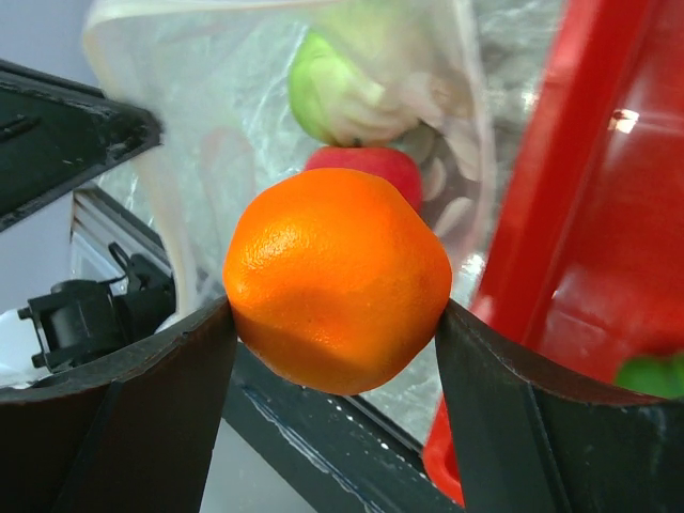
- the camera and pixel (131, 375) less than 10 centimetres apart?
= yes
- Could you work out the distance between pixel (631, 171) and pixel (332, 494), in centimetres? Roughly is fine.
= 36
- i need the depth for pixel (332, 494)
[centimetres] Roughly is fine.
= 39
